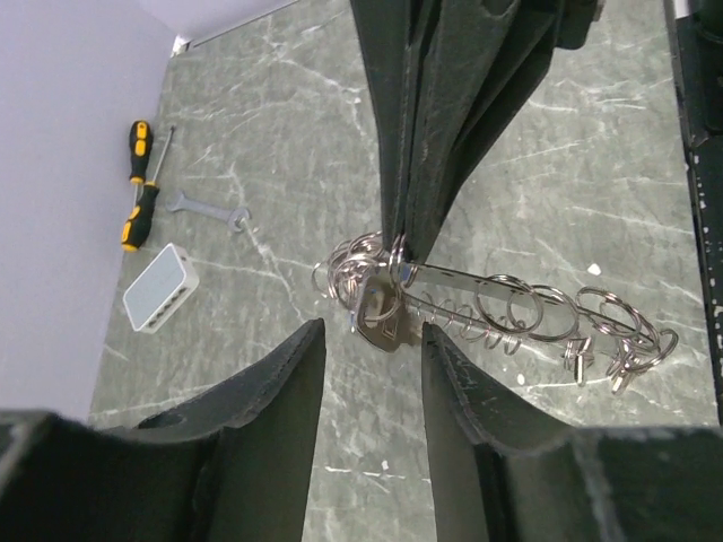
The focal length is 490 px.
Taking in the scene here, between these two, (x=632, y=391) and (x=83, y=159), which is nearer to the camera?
(x=632, y=391)

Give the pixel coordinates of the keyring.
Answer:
(514, 306)

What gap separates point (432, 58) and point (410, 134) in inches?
0.78

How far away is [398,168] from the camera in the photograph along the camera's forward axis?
0.439 feet

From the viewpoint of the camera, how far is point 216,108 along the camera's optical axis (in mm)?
713

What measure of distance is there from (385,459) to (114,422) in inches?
15.40

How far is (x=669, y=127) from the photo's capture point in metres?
0.38

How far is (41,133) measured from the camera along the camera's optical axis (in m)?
0.65

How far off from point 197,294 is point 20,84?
0.35 m

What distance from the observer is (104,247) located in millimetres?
714

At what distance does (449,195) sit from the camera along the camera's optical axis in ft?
0.50

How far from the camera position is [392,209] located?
5.62 inches

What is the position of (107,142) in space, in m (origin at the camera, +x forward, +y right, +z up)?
(0.732, -0.368, 0.187)

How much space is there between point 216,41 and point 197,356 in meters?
0.49

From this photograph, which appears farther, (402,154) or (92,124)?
(92,124)

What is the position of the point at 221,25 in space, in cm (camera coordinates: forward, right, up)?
(80.1, -22.4, 39.7)

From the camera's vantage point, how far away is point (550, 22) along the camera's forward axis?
0.13 m

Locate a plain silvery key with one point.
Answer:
(380, 322)

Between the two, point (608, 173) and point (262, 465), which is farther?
point (608, 173)
